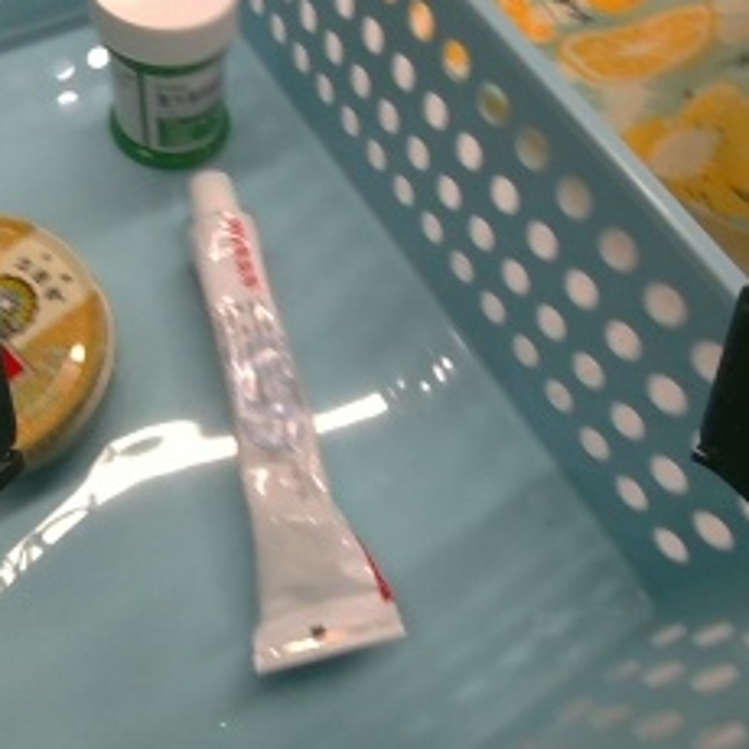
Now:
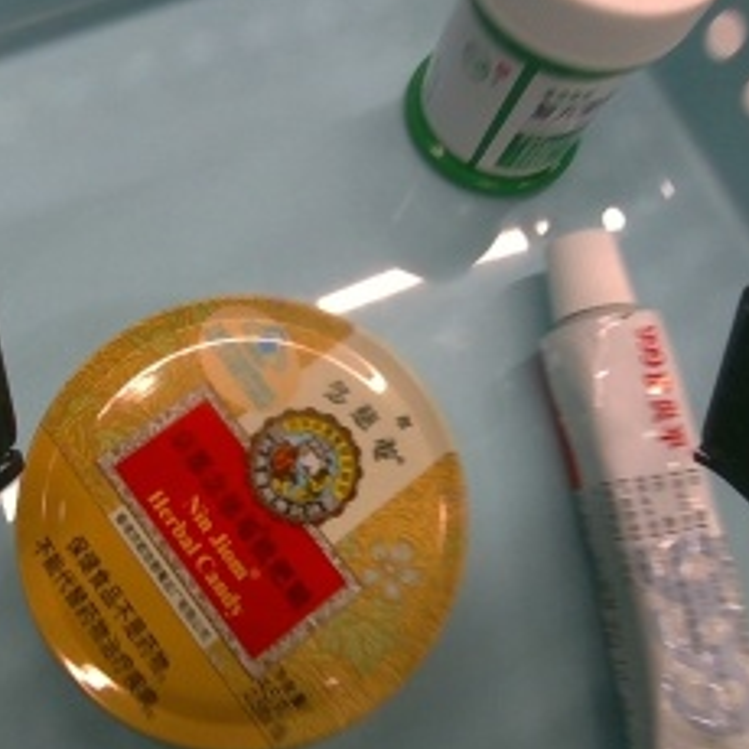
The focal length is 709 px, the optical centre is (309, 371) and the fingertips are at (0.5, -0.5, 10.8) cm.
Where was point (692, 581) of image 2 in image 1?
[260, 361]
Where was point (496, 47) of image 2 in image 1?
[121, 64]
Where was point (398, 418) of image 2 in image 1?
[62, 276]
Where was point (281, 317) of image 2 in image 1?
out of view
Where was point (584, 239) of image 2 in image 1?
[207, 177]
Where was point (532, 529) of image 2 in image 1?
[189, 366]
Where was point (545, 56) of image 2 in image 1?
[145, 64]
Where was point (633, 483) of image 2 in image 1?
[224, 308]
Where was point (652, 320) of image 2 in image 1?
[239, 216]
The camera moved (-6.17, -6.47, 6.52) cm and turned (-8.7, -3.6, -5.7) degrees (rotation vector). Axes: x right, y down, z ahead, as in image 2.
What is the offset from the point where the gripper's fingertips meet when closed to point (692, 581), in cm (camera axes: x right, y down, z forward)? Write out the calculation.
In image 1: (260, 361)
Lens distortion: small
Without the rotation = (260, 361) rotated by (8.7, 3.6, 5.7) degrees = (311, 250)
Disparity in x = 311 - 692 = -381 px
Pixels from centre = 311 - 309 = 2 px
Depth = (focal length · move right - pixels from centre · move ahead) / disparity = (709 · (-6.17) - 2 · 6.52) / (-381) = (-4374.53 - 13.04) / (-381) = -4387.57 / (-381) = 11.5 cm
Right of the camera = (x - centre x) · depth / focal length = (692 - 309) · 11.5 / 709 = 6.2 cm
Down from the camera = (y - centre y) · depth / focal length = (581 - 371) · 11.5 / 709 = 3.4 cm
From the fingertips = (right, down, depth) - fingertips = (6.2, 3.4, 11.5) - (0.5, -0.5, 10.8) = (5.7, 3.9, 0.7) cm
Between the fingers? no
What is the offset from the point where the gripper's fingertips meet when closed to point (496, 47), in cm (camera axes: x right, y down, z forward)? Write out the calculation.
In image 1: (121, 64)
Lens distortion: small
Without the rotation = (121, 64) rotated by (8.7, 3.6, 5.7) degrees = (193, -85)
Disparity in x = 193 - 496 = -303 px
Pixels from centre = 193 - 309 = -116 px
Depth = (focal length · move right - pixels from centre · move ahead) / disparity = (709 · (-6.17) - (-116) · 6.52) / (-303) = (-4374.53 - (-756.32)) / (-303) = -3618.21 / (-303) = 11.9 cm
Right of the camera = (x - centre x) · depth / focal length = (496 - 309) · 11.9 / 709 = 3.1 cm
Down from the camera = (y - centre y) · depth / focal length = (47 - 371) · 11.9 / 709 = -5.4 cm
From the fingertips = (right, down, depth) - fingertips = (3.1, -5.4, 11.9) - (0.5, -0.5, 10.8) = (2.6, -4.9, 1.1) cm
Between the fingers? no
